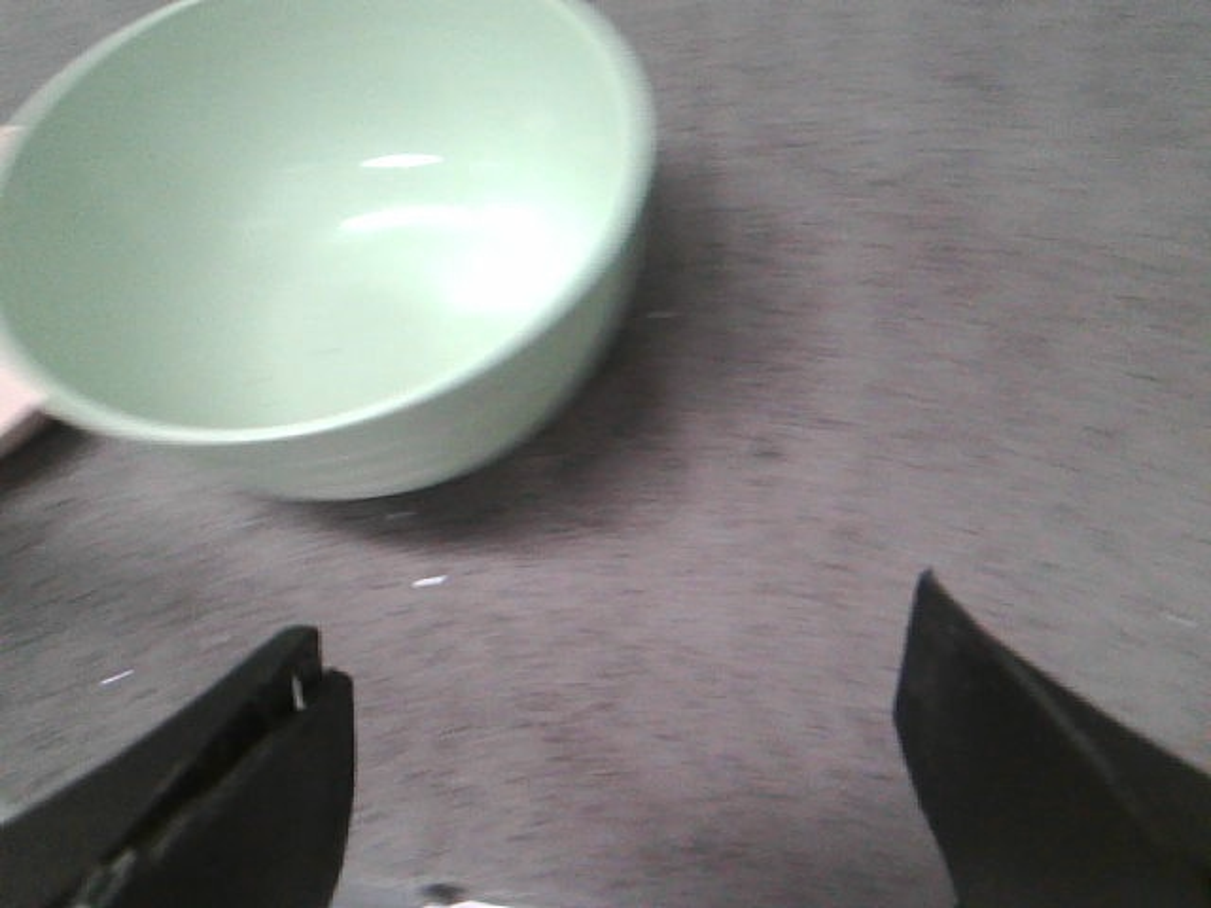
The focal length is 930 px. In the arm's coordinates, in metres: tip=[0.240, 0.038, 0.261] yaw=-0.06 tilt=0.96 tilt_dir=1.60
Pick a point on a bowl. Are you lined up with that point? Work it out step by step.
Bowl: at (322, 241)
Spot straight below the gripper: (696, 885)
Offset right in the picture ≈ -0.125 m
Offset up in the picture ≈ 0.221 m
Picture right, in the arm's axes = (cos(yaw), sin(yaw)) = (cos(-0.06), sin(-0.06)) = (0.998, -0.060)
Picture up, in the arm's axes = (-sin(yaw), cos(yaw)) = (0.060, 0.998)
Move = offset right · picture right + offset up · picture up = -0.125 · (0.998, -0.060) + 0.221 · (0.060, 0.998) = (-0.111, 0.228) m
New position = tip + move = (0.240, 0.038) + (-0.111, 0.228) = (0.129, 0.266) m
Distance to move = √((-0.111)² + 0.228²) = 0.254 m
Lined up (within 0.02 m)? 0.254 ≥ 0.02, so no
